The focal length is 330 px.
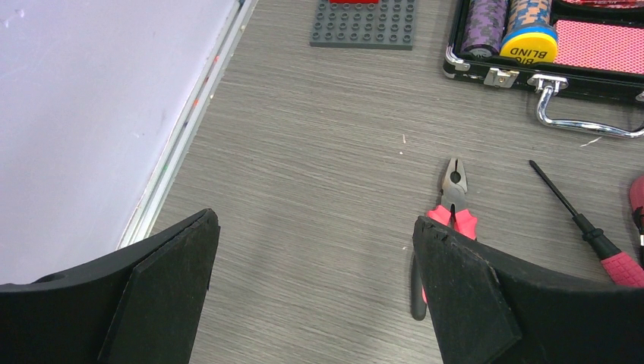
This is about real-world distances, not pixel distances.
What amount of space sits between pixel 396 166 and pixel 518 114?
0.143 metres

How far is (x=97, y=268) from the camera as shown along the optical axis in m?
0.081

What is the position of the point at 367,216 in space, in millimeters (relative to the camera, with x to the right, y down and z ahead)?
(47, 35, 336)

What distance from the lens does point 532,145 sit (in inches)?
13.26

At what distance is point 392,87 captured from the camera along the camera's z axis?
1.256 feet

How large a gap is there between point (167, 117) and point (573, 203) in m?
0.482

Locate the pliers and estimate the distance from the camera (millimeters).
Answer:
[453,206], 316 millimeters

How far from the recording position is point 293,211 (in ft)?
1.148

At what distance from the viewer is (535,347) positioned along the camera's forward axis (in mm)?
66

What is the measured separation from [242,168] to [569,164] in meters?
0.343

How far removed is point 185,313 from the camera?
113 mm

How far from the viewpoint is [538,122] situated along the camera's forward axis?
344mm

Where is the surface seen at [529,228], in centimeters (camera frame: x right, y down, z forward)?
(19.8, 4.4, 31.1)

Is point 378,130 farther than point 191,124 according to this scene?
No

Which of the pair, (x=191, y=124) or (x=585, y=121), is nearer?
(x=585, y=121)

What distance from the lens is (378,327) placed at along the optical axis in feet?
0.987

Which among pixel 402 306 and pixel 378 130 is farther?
pixel 378 130

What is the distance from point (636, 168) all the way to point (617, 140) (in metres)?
0.032
